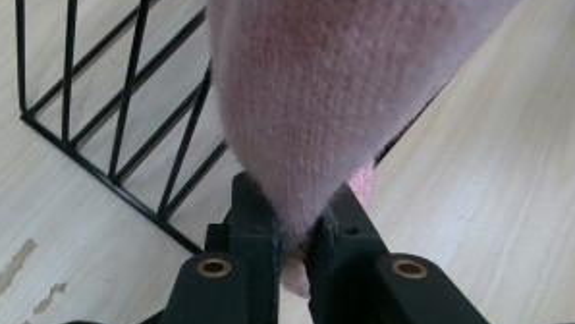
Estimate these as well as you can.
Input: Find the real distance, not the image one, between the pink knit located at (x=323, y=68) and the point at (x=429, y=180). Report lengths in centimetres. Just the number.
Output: 19.6
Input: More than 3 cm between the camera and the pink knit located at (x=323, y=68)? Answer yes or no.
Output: Yes.
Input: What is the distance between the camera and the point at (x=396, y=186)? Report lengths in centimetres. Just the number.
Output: 24.4
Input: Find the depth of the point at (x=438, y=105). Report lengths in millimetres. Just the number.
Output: 267
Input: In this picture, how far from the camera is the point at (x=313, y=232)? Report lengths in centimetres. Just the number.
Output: 9.4
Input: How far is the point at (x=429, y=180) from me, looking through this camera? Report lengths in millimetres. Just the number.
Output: 248
